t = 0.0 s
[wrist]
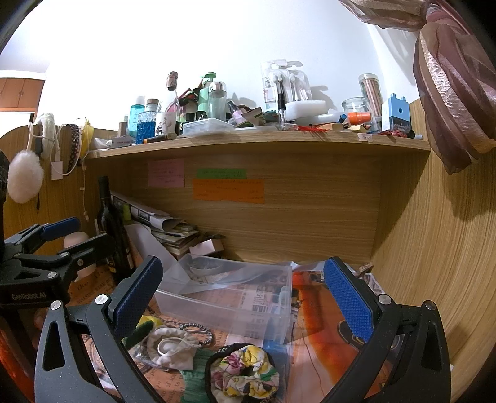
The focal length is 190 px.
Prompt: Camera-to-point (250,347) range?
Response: Around 8.2 inches

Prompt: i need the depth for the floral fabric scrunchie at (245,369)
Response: Around 6.9 inches

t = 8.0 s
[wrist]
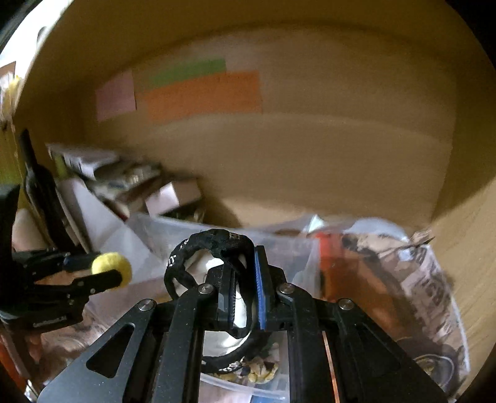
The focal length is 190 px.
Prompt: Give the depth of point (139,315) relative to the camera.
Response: Around 2.3 inches

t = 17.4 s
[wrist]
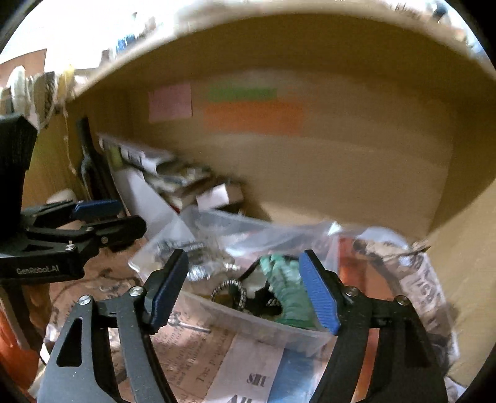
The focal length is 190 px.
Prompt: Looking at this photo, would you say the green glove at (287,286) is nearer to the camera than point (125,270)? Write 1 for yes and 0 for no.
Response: 1

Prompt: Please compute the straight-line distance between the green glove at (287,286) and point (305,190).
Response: Around 8.5 inches

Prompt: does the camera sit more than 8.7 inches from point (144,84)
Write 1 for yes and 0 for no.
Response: 1

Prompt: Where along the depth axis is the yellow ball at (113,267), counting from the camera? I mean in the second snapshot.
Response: Around 6.2 inches

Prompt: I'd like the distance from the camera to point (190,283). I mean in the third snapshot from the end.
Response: Around 17.3 inches

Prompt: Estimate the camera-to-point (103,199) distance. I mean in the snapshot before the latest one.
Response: Around 10.1 inches

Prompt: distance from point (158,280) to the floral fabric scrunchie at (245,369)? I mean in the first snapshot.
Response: Around 7.5 inches

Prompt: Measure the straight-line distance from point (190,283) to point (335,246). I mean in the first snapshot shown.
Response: Around 15.4 inches

